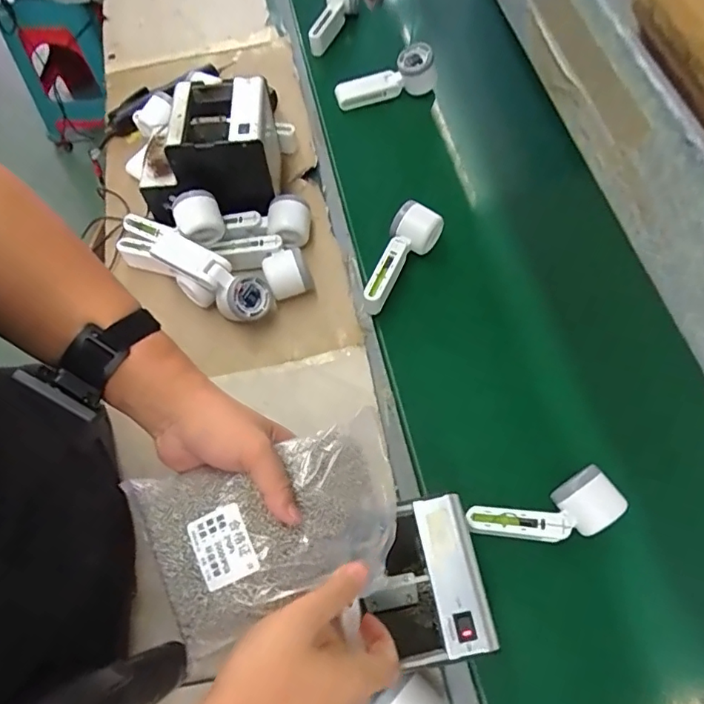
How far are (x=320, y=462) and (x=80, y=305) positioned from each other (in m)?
0.211

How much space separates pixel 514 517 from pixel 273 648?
0.318 meters

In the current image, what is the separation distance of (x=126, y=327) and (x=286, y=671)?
0.257 metres

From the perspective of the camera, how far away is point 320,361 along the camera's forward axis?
684mm

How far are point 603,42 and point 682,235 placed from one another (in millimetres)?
45

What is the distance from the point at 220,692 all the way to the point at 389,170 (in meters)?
0.793

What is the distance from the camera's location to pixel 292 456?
1.372 ft

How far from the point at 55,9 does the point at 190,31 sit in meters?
1.152

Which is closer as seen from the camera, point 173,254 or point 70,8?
point 173,254

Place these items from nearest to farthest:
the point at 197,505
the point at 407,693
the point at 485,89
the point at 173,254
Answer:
1. the point at 197,505
2. the point at 407,693
3. the point at 173,254
4. the point at 485,89

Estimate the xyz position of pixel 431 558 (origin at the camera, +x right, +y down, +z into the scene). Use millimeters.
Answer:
(66, 171, 444)

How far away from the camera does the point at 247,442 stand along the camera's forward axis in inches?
15.18

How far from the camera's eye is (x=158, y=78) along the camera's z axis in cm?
104.7

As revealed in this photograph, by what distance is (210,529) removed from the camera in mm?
386

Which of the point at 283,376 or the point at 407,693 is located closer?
the point at 407,693

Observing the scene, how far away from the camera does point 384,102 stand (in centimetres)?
93.0

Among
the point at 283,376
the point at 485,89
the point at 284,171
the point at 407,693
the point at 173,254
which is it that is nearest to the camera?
the point at 407,693

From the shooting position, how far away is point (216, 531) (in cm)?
38.5

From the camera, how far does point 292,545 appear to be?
1.289ft

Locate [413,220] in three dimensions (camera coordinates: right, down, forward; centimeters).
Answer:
(8.3, -17.9, 72.9)

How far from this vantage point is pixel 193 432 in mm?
401

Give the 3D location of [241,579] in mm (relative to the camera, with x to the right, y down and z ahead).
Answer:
(-78, 161, 379)

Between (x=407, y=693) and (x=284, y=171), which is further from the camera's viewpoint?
(x=284, y=171)
